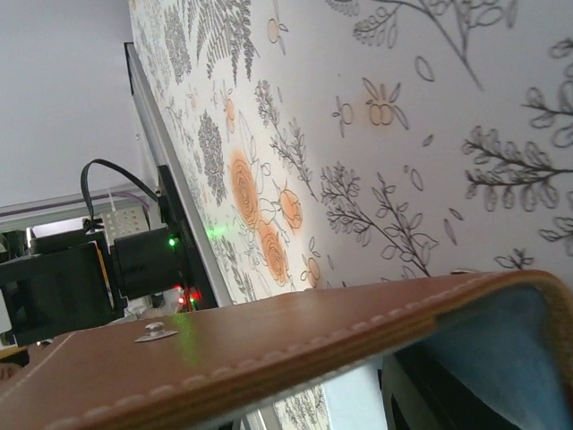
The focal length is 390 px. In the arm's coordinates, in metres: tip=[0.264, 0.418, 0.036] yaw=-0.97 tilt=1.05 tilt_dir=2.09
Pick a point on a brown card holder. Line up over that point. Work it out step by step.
Brown card holder: at (249, 351)
Where the gripper would land: (399, 322)
Error right in the picture ≈ 0.023 m (measured in the arm's xy plane; from this camera angle, the point appears left of the landing spot)
Error up in the picture ≈ 0.029 m (measured in the arm's xy plane; from this camera angle, the point appears below the landing spot)
Picture right, in the arm's axes = (cos(yaw), sin(yaw)) = (cos(-0.97), sin(-0.97)) = (0.565, -0.825)
Picture up, in the arm's axes = (-sin(yaw), cos(yaw)) = (0.825, 0.565)
Move = error right × picture right + error up × picture up = 0.023 × (0.565, -0.825) + 0.029 × (0.825, 0.565) = (0.037, -0.003) m
New position = tip + move = (0.264, 0.418) + (0.037, -0.003) = (0.301, 0.415) m
Length of the move = √(0.037² + (-0.003)²) = 0.037 m
Lined up before moving (within 0.02 m)? 0.037 ≥ 0.02, so no
